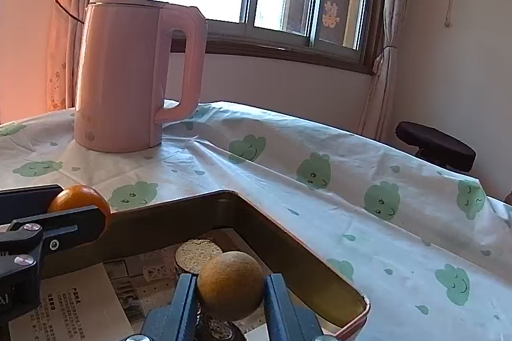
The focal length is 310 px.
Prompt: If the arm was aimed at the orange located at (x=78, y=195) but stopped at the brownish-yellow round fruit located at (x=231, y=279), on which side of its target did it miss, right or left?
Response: Right

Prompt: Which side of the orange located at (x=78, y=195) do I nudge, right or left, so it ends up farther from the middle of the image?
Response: Right

